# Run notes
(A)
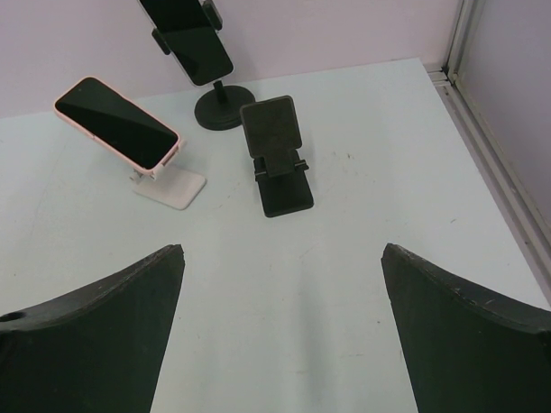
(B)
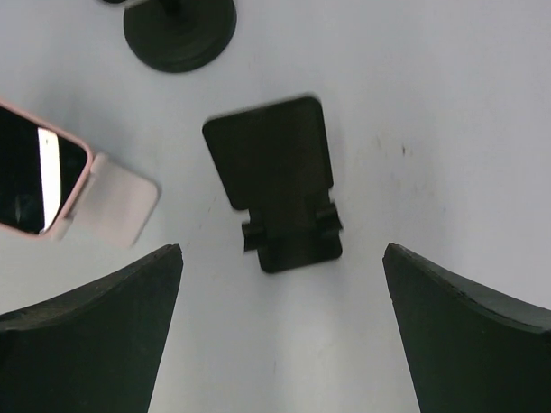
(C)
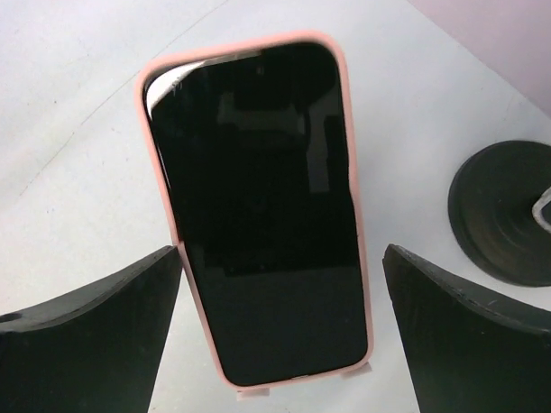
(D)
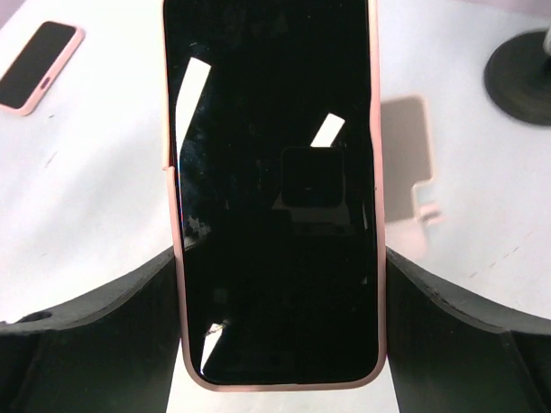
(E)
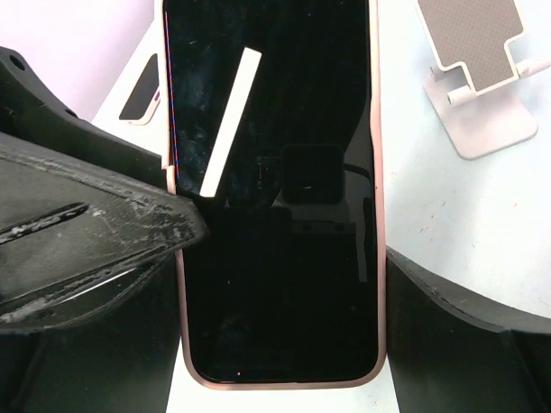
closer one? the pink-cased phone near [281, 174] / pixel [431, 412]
pixel [431, 412]
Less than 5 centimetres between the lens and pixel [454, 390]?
no
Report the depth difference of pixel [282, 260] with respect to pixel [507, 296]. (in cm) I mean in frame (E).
-14.3
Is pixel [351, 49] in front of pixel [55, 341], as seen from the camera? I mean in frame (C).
no
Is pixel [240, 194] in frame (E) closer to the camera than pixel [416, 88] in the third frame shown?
yes
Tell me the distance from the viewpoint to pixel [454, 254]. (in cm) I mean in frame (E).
29.3
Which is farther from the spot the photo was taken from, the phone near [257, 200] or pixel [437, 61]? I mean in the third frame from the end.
pixel [437, 61]
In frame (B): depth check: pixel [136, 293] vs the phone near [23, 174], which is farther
phone near [23, 174]
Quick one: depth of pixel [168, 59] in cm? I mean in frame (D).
11.8
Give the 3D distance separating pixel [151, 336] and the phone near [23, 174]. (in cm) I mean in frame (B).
18.2
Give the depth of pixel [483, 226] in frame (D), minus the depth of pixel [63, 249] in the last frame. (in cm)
21.1
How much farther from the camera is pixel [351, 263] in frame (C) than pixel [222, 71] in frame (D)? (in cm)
3.6
